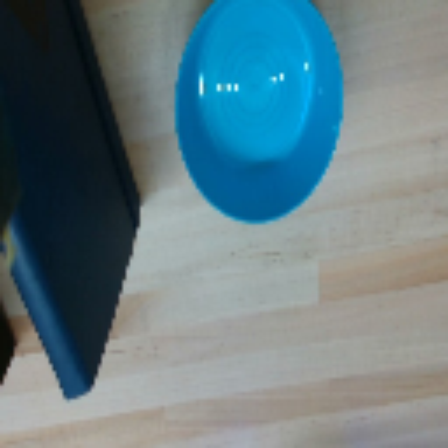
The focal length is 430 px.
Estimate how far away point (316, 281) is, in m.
0.390
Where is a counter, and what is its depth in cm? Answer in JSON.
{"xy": [299, 334], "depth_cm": 41.0}
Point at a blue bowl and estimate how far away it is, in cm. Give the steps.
Location: (260, 103)
Edges: (176, 112), (341, 112)
Size in pixels = 341 - 176 = 165 px
Actual size ≈ 11.6 cm
Distance = focal length · actual size / size in pixels = 430 · 11.6 / 165 = 30.2 cm
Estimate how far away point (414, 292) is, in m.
0.395
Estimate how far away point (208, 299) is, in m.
0.395
